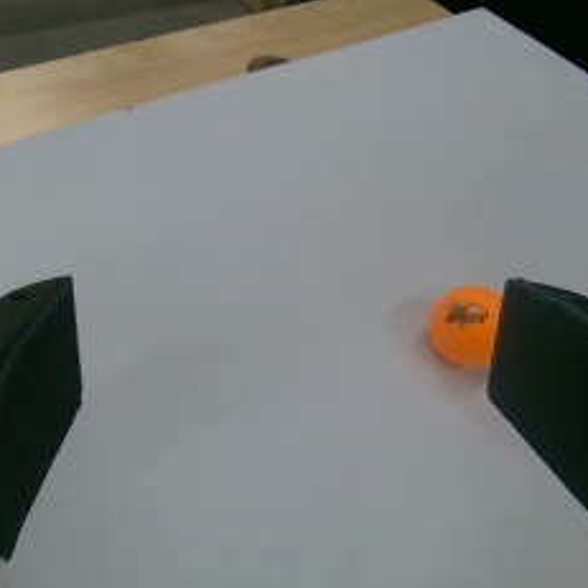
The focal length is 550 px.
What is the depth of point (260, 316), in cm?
28.7
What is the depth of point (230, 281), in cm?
29.9
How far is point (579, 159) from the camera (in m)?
0.412
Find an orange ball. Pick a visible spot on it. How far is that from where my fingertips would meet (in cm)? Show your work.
Where the fingertips would meet: at (278, 312), depth ≈ 11.2 cm
Orange ball: at (464, 322), depth ≈ 26.1 cm
Ahead = object depth − fingertip depth = 26.1 − 11.2 = 14.9 cm
Right of the fingertips ≈ 10.2 cm
Down from the fingertips ≈ 0.7 cm
Distance = √(ahead² + right² + down²) = √(14.9² + 10.2² + 0.7²) = 18.1 cm
